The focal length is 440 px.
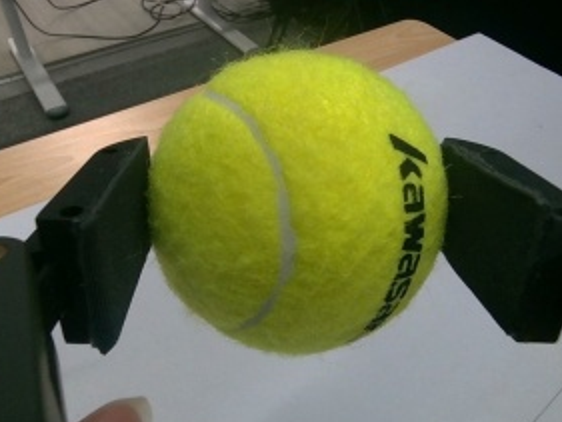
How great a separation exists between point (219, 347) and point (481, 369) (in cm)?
15.6

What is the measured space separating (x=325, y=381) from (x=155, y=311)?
10.8cm

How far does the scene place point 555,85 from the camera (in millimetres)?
498

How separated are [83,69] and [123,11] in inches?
19.24

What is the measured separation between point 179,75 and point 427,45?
125.6cm

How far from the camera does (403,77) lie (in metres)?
0.47

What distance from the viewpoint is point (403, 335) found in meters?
0.27

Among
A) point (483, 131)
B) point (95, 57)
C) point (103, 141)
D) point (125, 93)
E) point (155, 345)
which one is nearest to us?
point (155, 345)

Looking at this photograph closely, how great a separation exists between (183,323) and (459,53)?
458mm

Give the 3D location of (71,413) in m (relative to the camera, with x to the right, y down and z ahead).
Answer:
(-0.107, 0.103, 0.217)

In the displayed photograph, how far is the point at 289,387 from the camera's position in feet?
0.79

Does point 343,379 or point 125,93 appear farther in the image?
point 125,93

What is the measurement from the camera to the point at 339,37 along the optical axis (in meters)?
1.56

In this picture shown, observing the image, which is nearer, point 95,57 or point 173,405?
point 173,405

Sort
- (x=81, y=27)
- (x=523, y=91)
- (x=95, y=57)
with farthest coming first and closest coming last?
(x=81, y=27) → (x=95, y=57) → (x=523, y=91)

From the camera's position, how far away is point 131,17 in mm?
1907

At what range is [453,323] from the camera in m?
0.28

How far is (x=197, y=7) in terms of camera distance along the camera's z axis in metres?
1.92

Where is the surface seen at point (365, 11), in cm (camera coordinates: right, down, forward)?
(28.1, -67.3, 145.9)

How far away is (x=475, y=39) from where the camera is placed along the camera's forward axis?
551mm

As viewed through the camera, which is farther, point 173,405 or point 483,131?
point 483,131

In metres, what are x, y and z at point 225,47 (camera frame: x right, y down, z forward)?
(-0.237, -0.689, 1.806)

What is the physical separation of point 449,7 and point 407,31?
73.8cm
